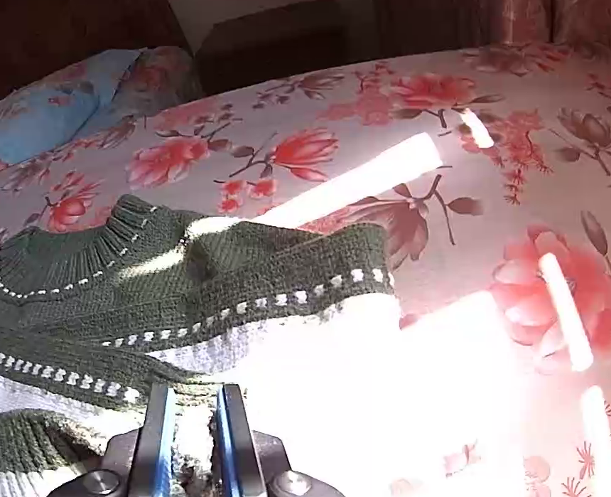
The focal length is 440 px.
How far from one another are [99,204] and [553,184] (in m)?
0.34

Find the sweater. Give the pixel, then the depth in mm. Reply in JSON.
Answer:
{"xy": [132, 296], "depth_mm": 227}

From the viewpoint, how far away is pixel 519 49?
378 millimetres

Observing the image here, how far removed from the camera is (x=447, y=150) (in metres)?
0.28

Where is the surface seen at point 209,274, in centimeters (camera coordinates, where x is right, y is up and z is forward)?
(-4.8, -1.3, 21.6)

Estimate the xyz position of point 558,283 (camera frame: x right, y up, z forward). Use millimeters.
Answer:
(127, -14, 190)

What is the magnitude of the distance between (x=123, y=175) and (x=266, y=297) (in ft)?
0.77

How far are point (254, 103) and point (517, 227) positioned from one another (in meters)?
0.26

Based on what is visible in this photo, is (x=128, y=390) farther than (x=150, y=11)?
No

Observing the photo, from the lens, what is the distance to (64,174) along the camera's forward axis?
1.283 ft

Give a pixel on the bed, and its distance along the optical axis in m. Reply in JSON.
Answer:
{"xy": [484, 389], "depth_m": 0.163}

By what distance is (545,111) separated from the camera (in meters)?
0.29

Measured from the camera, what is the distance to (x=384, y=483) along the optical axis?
143 mm

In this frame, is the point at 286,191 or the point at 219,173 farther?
the point at 219,173

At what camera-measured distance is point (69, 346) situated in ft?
0.62

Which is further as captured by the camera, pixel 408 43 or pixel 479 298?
pixel 408 43

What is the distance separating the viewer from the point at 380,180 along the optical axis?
10.61 inches

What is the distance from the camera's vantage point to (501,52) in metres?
0.38

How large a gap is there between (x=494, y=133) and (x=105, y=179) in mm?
322
